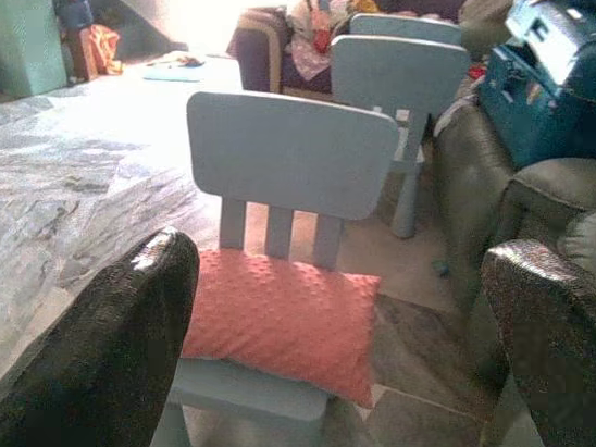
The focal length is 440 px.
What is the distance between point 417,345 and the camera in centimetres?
116.2

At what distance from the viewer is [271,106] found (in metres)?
0.750

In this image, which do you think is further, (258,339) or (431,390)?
(431,390)

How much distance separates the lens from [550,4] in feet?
3.523

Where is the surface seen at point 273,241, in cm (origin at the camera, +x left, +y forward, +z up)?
(4.6, 84.9, -3.4)

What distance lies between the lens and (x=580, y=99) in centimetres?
81.8

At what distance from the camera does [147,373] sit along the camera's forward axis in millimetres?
75

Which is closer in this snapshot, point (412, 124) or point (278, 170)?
point (278, 170)

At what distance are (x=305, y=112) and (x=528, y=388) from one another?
695 mm

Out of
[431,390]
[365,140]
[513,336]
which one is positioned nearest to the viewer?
[513,336]

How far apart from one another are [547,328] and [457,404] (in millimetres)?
1081

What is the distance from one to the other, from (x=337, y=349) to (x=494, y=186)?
1.827ft

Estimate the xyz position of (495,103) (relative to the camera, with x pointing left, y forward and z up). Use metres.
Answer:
(-0.553, 1.220, 0.336)

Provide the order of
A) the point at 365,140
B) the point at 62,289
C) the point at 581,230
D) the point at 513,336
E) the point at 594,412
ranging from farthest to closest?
the point at 62,289 → the point at 365,140 → the point at 581,230 → the point at 513,336 → the point at 594,412

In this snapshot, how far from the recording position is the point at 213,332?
0.689 m

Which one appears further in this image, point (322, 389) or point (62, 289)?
point (62, 289)

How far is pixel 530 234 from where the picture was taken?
81.5cm

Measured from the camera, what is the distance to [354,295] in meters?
0.759

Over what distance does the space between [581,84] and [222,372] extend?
825 millimetres

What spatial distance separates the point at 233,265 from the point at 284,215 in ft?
0.435

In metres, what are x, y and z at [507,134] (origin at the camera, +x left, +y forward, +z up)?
(-0.516, 1.073, 0.221)

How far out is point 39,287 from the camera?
4.110 feet

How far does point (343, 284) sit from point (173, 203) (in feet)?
3.403
